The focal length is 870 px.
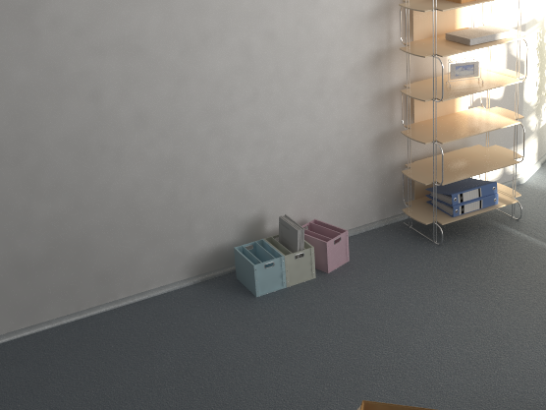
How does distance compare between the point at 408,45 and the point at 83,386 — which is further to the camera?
the point at 408,45

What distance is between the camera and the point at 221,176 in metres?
4.78

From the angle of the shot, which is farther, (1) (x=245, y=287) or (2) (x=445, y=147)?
(2) (x=445, y=147)

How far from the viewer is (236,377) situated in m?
4.12

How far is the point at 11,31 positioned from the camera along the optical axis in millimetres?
3955

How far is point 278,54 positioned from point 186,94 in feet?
1.86

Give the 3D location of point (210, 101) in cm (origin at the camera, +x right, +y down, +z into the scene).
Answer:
(-33, -55, 459)

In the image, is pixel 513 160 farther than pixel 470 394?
Yes

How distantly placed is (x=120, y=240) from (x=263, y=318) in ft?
2.82

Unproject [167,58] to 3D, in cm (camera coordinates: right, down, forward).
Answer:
(-54, -75, 438)

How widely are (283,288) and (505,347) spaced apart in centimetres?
120

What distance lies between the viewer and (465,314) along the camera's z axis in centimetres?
450

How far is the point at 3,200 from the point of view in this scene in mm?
4233

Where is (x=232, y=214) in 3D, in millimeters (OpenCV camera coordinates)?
(-230, 54, 4904)

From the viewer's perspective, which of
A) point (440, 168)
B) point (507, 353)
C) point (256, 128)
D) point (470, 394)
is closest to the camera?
point (470, 394)

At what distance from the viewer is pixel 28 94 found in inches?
162

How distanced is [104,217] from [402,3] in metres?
1.99

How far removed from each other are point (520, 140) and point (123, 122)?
272cm

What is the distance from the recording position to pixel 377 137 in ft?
17.1

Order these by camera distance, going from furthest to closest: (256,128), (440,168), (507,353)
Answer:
1. (440,168)
2. (256,128)
3. (507,353)

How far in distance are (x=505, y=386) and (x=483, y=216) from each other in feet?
5.50

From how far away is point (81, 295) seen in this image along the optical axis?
4.63m

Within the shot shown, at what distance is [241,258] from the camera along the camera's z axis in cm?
480
